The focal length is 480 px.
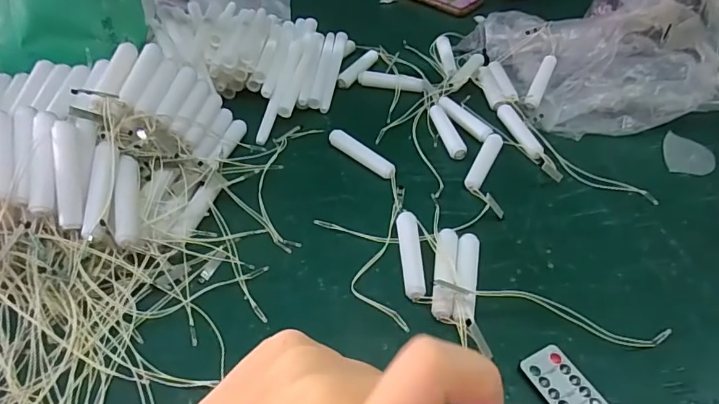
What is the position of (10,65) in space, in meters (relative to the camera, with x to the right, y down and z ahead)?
(-0.420, -0.164, 0.578)

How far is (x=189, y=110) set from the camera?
51.1 cm

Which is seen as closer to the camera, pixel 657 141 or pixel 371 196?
pixel 371 196

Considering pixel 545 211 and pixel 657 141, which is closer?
pixel 545 211

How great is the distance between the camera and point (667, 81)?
602 millimetres

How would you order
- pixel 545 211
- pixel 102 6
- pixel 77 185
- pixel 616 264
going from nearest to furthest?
1. pixel 77 185
2. pixel 616 264
3. pixel 545 211
4. pixel 102 6

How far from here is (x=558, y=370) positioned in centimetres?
36.9

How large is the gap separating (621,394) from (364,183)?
0.298 metres

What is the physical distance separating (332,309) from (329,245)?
2.76 inches

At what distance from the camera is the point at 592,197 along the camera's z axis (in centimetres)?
52.1

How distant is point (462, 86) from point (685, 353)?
0.403m

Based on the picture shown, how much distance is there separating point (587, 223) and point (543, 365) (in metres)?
0.184

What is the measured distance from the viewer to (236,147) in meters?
0.554

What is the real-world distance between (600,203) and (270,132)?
377mm

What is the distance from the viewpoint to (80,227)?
1.301 feet

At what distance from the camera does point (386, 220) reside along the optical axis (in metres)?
0.480

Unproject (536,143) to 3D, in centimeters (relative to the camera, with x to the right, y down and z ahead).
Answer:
(20.9, -7.0, 56.8)

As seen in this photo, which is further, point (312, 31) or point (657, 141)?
point (312, 31)

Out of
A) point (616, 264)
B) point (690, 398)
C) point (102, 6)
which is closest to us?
point (690, 398)

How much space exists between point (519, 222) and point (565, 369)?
15.9 centimetres

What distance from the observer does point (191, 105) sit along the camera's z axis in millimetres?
515

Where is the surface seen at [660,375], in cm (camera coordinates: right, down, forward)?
(23.6, 13.6, 37.7)

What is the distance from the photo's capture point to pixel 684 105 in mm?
587
